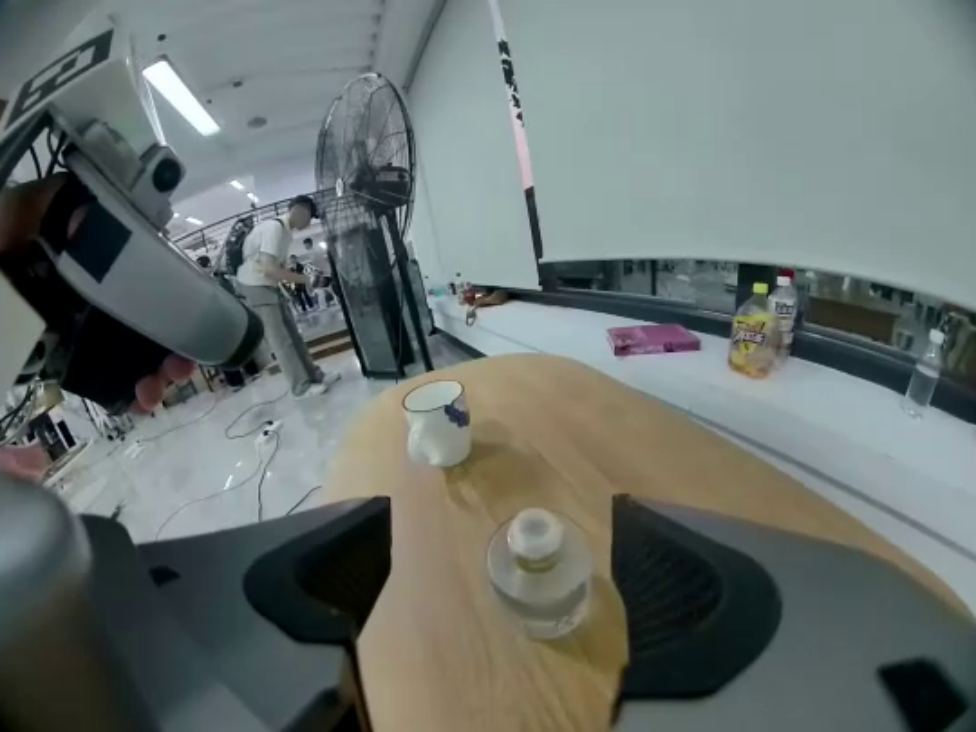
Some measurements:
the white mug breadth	7 centimeters.
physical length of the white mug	11 centimeters.
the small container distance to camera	13 centimeters.
